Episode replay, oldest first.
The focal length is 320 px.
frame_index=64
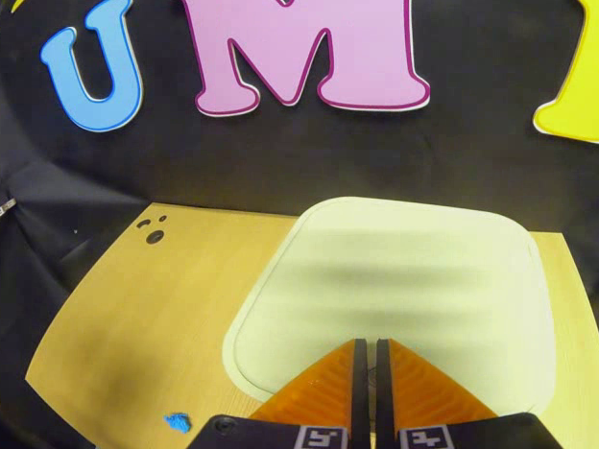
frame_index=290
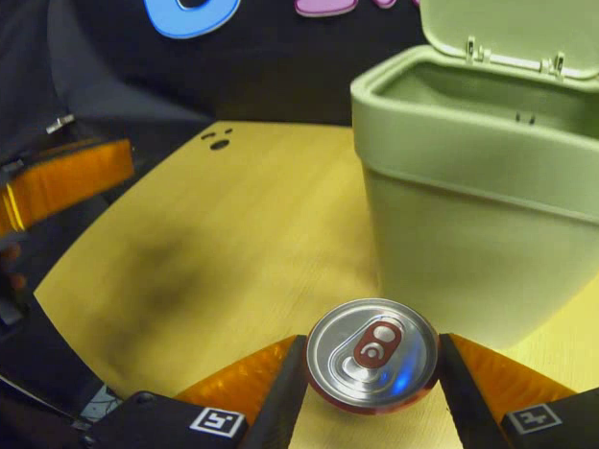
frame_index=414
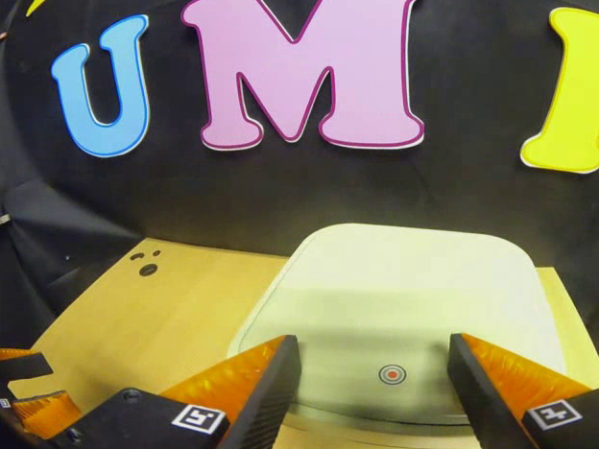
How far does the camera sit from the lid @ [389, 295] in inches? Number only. 8
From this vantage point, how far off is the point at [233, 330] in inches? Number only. 21
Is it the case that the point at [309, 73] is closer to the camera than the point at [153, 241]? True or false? True
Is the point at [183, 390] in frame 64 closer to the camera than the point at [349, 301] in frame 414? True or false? False
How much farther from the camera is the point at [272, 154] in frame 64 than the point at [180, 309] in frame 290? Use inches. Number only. 4
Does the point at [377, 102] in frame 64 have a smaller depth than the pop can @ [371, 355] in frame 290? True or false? False
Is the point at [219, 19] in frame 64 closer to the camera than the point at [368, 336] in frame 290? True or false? False
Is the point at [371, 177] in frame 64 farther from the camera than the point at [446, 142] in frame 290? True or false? True
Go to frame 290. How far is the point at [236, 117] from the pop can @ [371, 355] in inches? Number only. 32
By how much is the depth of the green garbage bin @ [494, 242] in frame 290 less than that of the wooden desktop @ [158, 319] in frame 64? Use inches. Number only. 15
